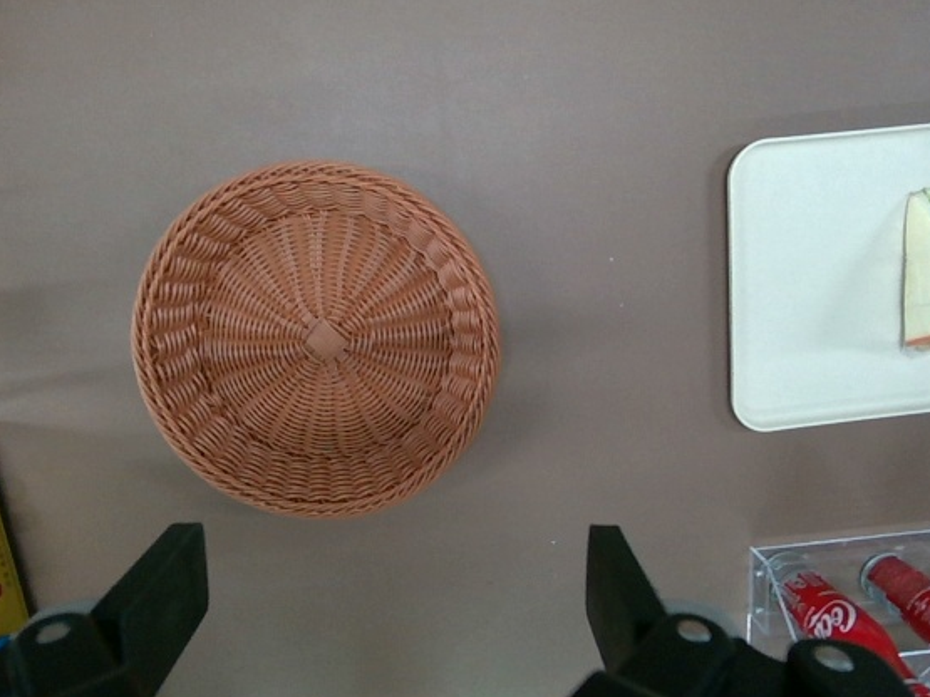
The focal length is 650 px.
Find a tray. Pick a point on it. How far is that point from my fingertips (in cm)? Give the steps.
Where the fingertips would meet: pixel (402, 535), depth ≈ 16.3 cm
Tray: pixel (815, 287), depth ≈ 59.0 cm
Forward = object depth - fingertip depth = 59.0 - 16.3 = 42.7 cm
Right of the fingertips ≈ 34.5 cm
Down from the fingertips ≈ -8.9 cm
Total distance = sqrt(forward^2 + right^2 + down^2) = sqrt(42.7^2 + 34.5^2 + (-8.9)^2) = 55.6 cm
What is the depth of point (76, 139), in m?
0.54
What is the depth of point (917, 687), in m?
0.52
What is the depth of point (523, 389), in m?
0.59
